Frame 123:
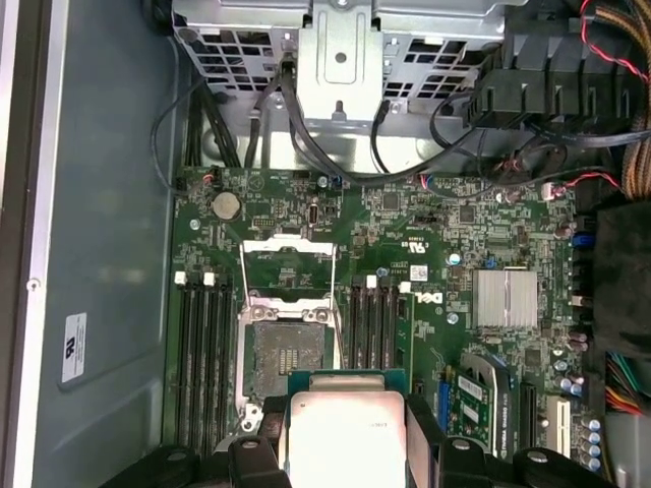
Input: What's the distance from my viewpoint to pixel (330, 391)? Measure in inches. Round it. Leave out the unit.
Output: 6
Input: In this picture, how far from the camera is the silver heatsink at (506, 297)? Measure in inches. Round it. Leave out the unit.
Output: 12
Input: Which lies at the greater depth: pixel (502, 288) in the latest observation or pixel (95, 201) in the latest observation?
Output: pixel (502, 288) in the latest observation
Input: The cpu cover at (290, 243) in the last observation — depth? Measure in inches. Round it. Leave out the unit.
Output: 10
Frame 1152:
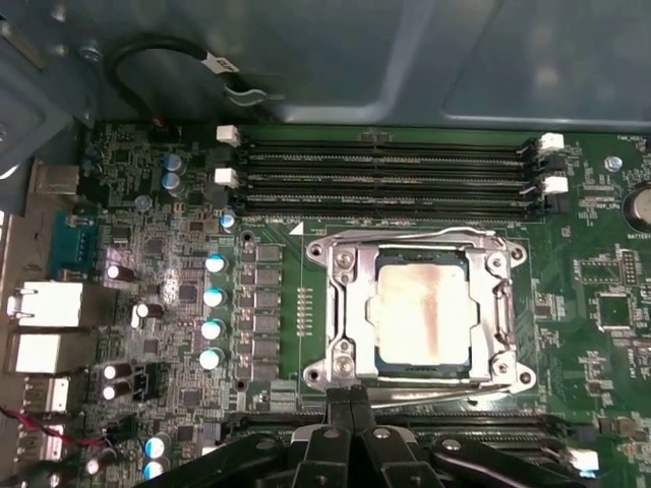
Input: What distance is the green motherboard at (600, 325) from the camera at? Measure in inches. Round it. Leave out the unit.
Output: 7
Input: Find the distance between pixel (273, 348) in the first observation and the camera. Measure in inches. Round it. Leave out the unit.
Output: 12
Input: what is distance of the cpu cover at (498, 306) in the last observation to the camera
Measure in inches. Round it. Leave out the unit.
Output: 7
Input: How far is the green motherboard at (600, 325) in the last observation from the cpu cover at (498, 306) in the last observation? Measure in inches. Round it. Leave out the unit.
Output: 2
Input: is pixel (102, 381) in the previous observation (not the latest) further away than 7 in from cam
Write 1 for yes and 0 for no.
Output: 1
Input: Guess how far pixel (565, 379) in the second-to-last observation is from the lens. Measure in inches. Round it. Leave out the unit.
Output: 12
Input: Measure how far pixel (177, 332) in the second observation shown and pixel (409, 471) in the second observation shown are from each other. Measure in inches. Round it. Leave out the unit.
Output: 5
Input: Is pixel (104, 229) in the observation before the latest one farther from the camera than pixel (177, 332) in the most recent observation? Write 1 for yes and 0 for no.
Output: 1
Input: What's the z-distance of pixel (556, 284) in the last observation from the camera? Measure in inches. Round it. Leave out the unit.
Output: 7
